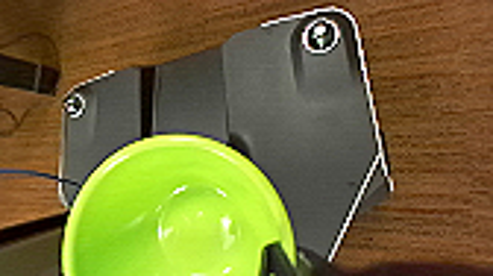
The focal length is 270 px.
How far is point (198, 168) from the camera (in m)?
0.157
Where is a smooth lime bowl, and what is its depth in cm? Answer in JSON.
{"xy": [177, 212], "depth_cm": 16.7}
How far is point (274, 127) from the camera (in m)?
0.431
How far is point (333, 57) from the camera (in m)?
0.413
